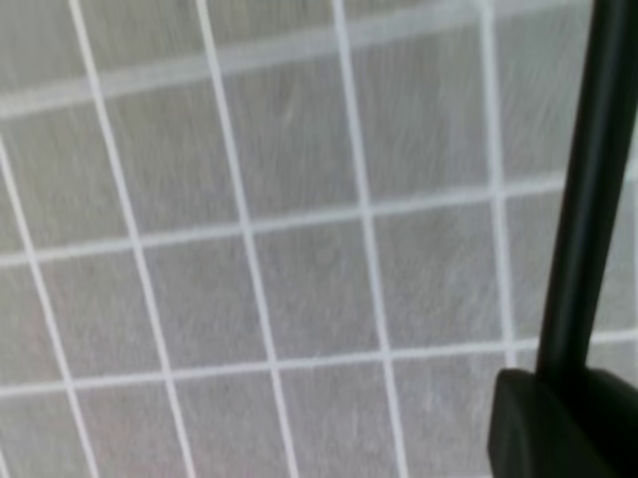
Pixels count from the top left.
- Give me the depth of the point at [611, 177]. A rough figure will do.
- Around 9 cm.
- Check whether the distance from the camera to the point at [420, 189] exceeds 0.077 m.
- Yes.
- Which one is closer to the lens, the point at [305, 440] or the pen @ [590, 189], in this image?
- The pen @ [590, 189].
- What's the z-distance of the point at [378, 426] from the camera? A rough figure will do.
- Around 21 cm.
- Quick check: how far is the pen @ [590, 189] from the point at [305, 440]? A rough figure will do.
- Around 16 cm.
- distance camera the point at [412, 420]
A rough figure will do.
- Around 21 cm.
